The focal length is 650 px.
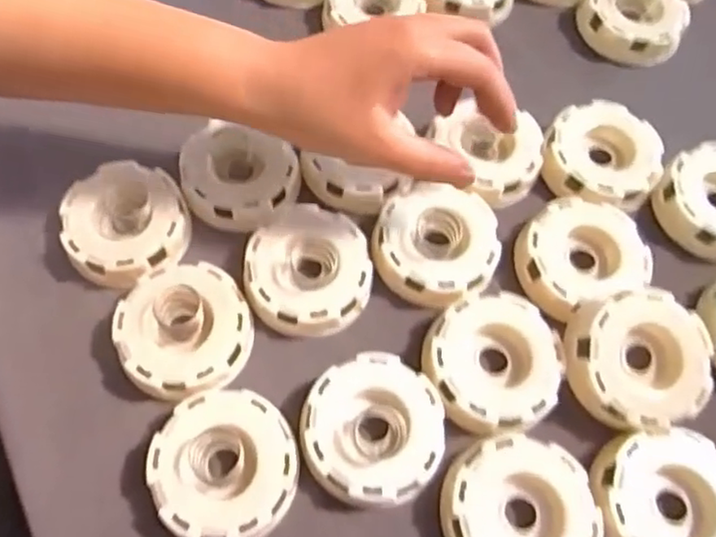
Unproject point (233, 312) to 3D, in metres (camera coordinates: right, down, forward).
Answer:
(-0.062, 0.021, 0.322)

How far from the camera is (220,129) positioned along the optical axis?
1.181 feet

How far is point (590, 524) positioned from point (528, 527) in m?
0.026

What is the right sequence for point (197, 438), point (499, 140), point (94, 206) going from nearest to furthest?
1. point (197, 438)
2. point (94, 206)
3. point (499, 140)

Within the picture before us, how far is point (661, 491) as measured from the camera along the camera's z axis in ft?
1.047

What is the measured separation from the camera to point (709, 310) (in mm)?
350

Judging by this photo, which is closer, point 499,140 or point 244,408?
point 244,408

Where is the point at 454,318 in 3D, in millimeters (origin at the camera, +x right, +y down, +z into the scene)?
(48, 24, 332)

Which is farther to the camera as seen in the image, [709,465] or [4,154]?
[4,154]

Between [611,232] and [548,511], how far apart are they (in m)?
0.149

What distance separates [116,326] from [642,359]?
26.0cm

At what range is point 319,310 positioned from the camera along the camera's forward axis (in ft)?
1.073

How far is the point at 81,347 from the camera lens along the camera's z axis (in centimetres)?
33.1

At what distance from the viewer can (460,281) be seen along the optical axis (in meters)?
0.340

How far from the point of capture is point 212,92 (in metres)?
0.287

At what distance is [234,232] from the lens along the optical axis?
0.360 meters

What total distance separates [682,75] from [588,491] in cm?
63.6

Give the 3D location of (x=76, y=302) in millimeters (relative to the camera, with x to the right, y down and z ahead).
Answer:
(-149, 18, 339)

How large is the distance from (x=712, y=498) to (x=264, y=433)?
20.2cm

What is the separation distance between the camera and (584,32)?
436 millimetres

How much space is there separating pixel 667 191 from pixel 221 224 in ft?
0.831

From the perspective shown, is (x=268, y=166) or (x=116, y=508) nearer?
(x=116, y=508)

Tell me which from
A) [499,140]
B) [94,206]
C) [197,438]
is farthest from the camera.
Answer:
[499,140]
